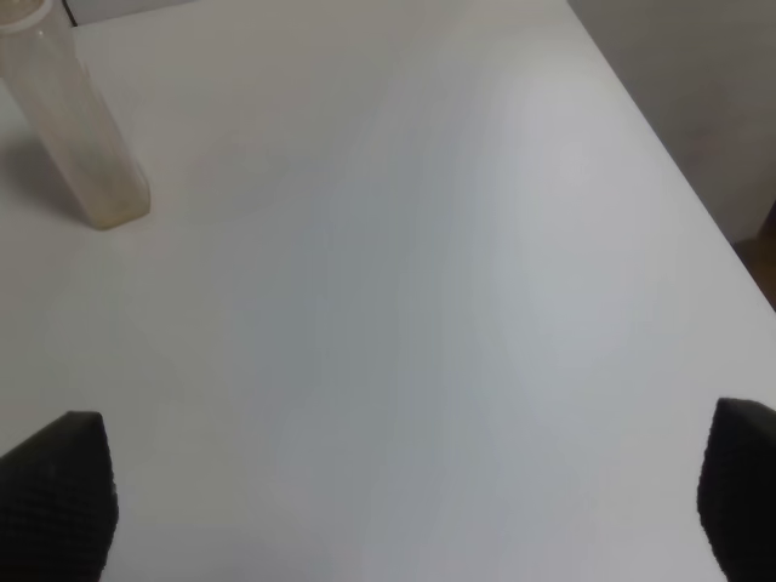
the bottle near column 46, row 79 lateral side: left
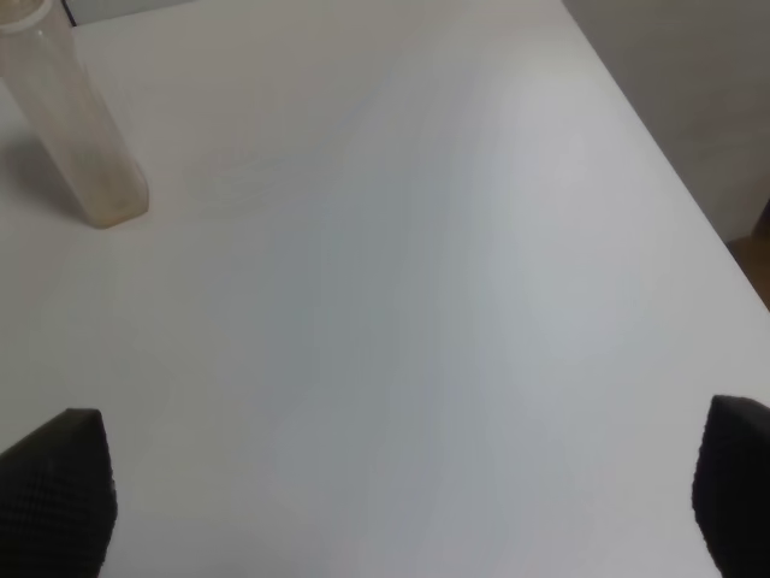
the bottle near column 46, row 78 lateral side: left
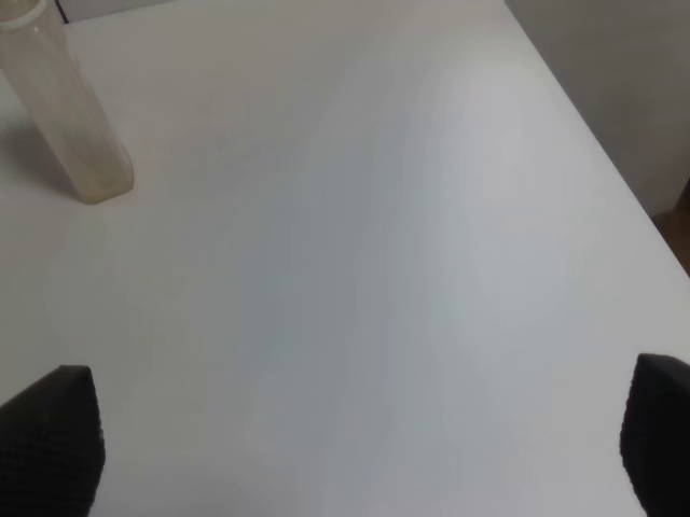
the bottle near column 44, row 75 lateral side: left
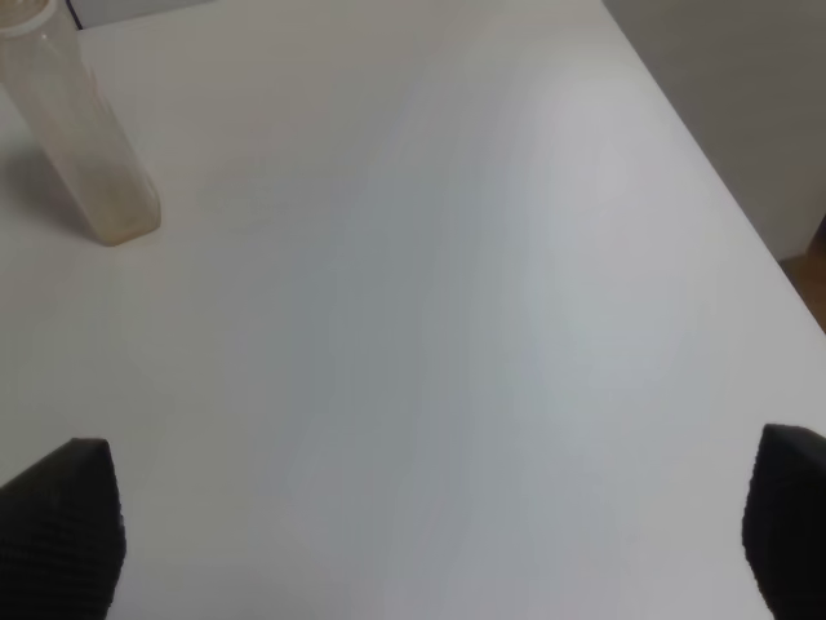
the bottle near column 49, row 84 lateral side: left
